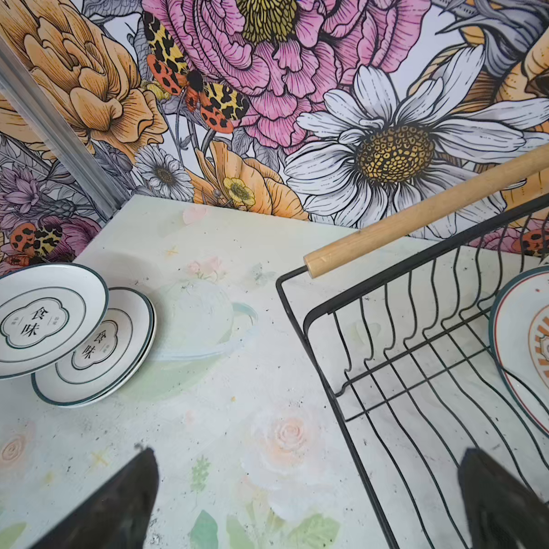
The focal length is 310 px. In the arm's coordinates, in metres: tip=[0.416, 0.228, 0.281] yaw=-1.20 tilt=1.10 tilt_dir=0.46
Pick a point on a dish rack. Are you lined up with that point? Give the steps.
Dish rack: at (395, 338)
Where the gripper would land if lowered vertically: (353, 509)
Error right in the picture ≈ 0.071 m
Error up in the picture ≈ 0.174 m
Picture right, in the arm's axes = (cos(yaw), sin(yaw)) = (cos(-1.20), sin(-1.20)) = (0.362, -0.932)
Picture up, in the arm's axes = (-sin(yaw), cos(yaw)) = (0.932, 0.362)
Move = error right · picture right + error up · picture up = 0.071 · (0.362, -0.932) + 0.174 · (0.932, 0.362) = (0.188, -0.003) m
Goal = tip + move = (0.416, 0.228) + (0.188, -0.003) = (0.604, 0.225) m
Distance to move = √(0.188² + (-0.003)²) = 0.188 m
Lined up (within 0.02 m)? 0.188 ≥ 0.02, so no
